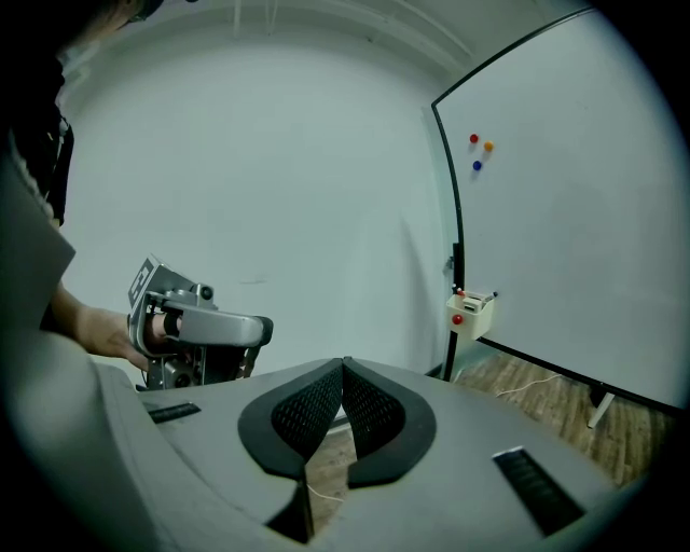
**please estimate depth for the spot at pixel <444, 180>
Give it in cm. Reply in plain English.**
Looking through the camera, the spot at pixel <444, 180> is about 104.9 centimetres away.

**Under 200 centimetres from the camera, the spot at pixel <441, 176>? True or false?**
True

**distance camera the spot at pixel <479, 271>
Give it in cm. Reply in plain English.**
From the lens, the spot at pixel <479, 271> is about 43.0 centimetres away.

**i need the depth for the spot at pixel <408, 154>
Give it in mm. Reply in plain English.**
The depth of the spot at pixel <408, 154> is 939 millimetres.

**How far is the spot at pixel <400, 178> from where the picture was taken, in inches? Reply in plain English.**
The camera sees the spot at pixel <400, 178> at a depth of 36.4 inches.

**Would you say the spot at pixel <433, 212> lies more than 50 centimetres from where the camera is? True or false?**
True

